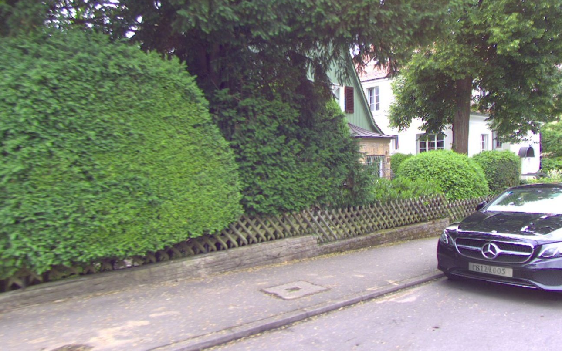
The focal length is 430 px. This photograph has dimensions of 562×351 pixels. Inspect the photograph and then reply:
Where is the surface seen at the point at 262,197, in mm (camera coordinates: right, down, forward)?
(-304, 339, 6800)

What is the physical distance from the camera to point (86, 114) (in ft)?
15.7

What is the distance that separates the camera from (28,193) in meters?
4.46

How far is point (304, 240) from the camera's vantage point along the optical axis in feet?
25.0

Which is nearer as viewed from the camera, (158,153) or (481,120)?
(158,153)

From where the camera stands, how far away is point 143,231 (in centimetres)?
524

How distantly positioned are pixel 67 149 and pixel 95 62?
1006 millimetres

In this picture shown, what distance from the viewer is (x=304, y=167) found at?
7410 millimetres

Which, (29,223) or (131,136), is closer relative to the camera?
(29,223)

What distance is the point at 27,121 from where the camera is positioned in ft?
14.4

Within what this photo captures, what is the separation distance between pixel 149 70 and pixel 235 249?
7829 mm

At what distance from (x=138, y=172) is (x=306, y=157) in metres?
3.38

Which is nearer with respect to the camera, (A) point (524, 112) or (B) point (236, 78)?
(B) point (236, 78)

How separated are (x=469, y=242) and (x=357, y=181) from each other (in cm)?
342

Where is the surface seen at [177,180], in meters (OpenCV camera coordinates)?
(-1.37, 0.06, 5.66)

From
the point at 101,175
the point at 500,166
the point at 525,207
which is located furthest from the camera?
the point at 500,166

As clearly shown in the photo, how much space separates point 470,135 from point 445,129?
136 centimetres

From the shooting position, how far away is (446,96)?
819 inches

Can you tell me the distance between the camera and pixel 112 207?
503 centimetres

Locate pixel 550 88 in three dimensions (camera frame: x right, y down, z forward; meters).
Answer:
(11.38, -3.56, 18.94)

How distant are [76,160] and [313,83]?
18.3 ft

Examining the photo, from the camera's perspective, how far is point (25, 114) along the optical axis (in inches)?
171

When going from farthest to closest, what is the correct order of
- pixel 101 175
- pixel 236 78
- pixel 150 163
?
1. pixel 236 78
2. pixel 150 163
3. pixel 101 175
